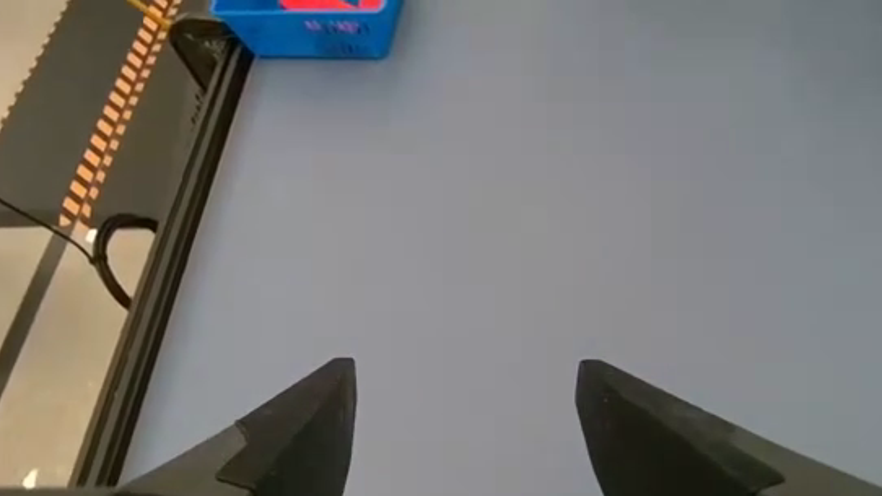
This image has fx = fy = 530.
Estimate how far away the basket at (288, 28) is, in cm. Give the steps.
Physical span ≈ 13.7 cm
Edge pixels: (231, 28), (394, 28)
Apparent span = 394 − 231 = 163 px
Depth = focal length × physical span ÷ apparent span = 530 × 13.7 ÷ 163 = 44.5 cm
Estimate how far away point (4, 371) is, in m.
1.422
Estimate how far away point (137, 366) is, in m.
0.354
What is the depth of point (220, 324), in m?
0.369
